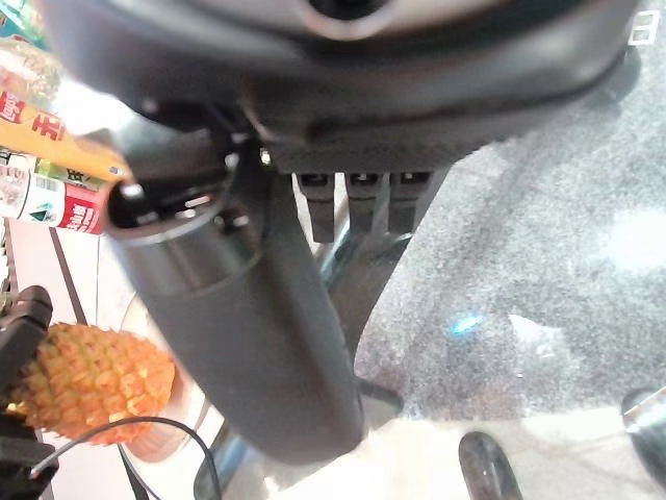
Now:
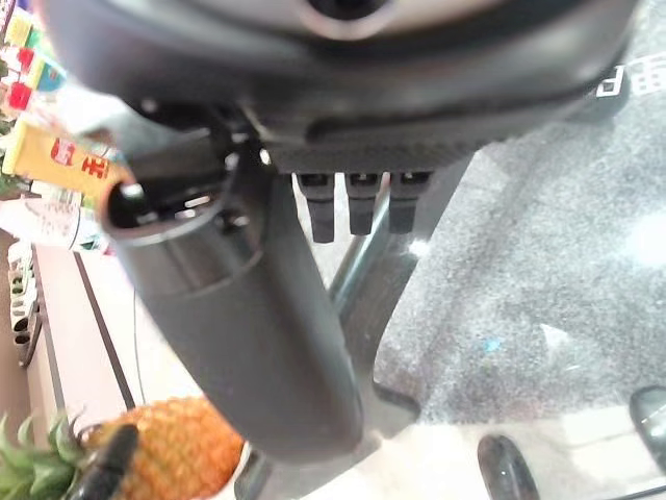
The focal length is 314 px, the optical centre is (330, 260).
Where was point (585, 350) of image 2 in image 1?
[578, 348]
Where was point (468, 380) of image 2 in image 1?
[454, 375]
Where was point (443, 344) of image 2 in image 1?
[430, 337]
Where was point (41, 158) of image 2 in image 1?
out of view
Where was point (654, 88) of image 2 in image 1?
[662, 71]
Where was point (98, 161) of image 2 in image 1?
[52, 121]
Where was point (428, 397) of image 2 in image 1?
[411, 391]
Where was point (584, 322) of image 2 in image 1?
[578, 318]
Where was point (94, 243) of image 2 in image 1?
[46, 213]
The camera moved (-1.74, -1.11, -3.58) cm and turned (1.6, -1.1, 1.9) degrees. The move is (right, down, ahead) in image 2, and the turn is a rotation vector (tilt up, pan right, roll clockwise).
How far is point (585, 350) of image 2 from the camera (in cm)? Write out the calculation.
Same point in image 1: (578, 348)
Lens distortion: small
Corrected for the turn = (578, 348) rotated by (-1.6, 1.1, -1.9) degrees = (593, 350)
Parallax in x = 593 - 585 = 8 px, too small to triangulate
Depth ≈ 52.4 cm
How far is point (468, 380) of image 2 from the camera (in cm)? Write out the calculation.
Same point in image 1: (454, 375)
Lens distortion: small
Corrected for the turn = (454, 375) rotated by (-1.6, 1.1, -1.9) degrees = (466, 382)
Parallax in x = 466 - 468 = -2 px, too small to triangulate
Depth ≈ 60.9 cm
